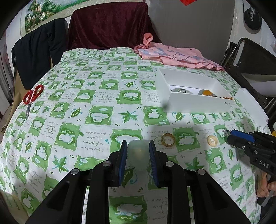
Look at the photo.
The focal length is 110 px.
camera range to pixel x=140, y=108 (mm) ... 189
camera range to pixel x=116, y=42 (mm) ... 440
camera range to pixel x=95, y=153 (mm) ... 127
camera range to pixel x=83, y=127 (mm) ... 150
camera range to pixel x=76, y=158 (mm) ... 117
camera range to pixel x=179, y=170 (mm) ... 64
